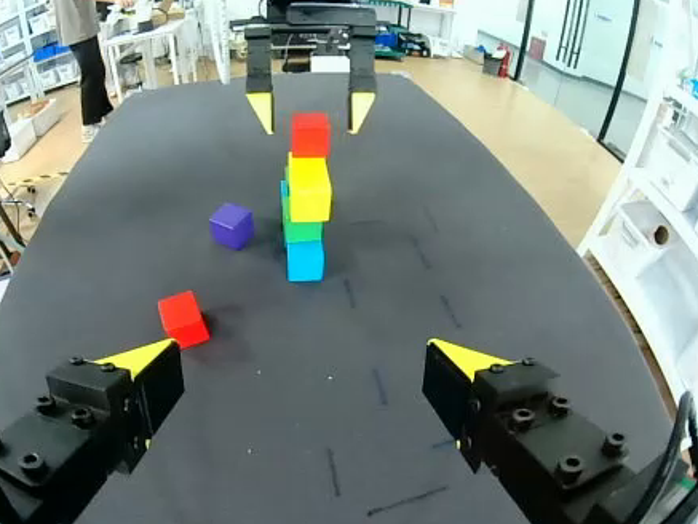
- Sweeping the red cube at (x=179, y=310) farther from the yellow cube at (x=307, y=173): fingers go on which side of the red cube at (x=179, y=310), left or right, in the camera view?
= right
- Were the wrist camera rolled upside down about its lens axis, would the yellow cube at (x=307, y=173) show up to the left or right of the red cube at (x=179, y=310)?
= left
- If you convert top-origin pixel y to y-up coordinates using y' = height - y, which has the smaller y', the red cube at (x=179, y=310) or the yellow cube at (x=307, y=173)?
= the red cube
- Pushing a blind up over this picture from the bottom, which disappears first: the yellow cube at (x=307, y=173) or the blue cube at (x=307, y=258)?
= the blue cube
